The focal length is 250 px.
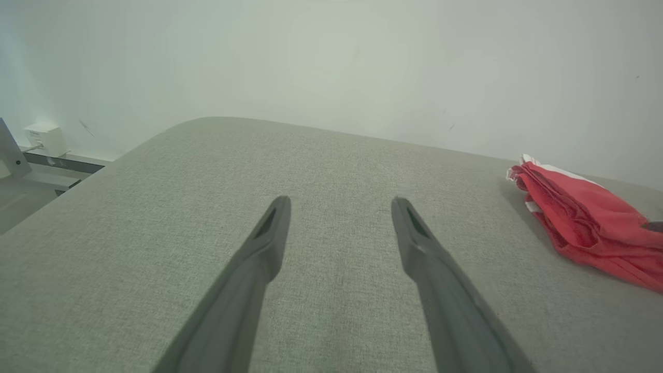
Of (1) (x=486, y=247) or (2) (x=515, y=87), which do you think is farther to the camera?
(2) (x=515, y=87)

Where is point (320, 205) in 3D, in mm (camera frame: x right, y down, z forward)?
(-13, 9, 274)

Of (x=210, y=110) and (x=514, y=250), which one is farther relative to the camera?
(x=210, y=110)

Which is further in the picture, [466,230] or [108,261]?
[466,230]

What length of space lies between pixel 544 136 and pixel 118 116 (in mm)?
1158

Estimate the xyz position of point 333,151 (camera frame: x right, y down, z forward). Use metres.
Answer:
(0.001, -0.072, 0.386)

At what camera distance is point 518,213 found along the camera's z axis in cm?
30.4

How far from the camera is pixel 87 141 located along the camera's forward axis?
744mm

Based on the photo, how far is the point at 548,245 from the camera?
0.264 m

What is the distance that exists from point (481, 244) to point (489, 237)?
17 mm

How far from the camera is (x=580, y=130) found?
0.610 metres

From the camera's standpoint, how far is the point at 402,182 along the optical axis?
328 mm

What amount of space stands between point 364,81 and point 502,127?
36.9 cm

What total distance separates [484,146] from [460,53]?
24.4cm

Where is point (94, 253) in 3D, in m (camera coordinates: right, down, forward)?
(-0.205, 0.048, 0.207)

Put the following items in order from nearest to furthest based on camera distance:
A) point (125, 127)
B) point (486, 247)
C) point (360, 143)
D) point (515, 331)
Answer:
point (515, 331) < point (486, 247) < point (360, 143) < point (125, 127)

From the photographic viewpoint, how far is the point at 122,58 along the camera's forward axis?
0.606 metres

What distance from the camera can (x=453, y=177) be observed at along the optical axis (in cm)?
35.6

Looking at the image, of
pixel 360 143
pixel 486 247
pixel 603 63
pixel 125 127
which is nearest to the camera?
pixel 486 247

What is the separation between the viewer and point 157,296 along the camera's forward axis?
0.609ft

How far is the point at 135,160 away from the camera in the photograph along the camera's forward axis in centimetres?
33.4

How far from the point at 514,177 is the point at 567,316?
211 mm

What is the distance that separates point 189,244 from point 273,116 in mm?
508
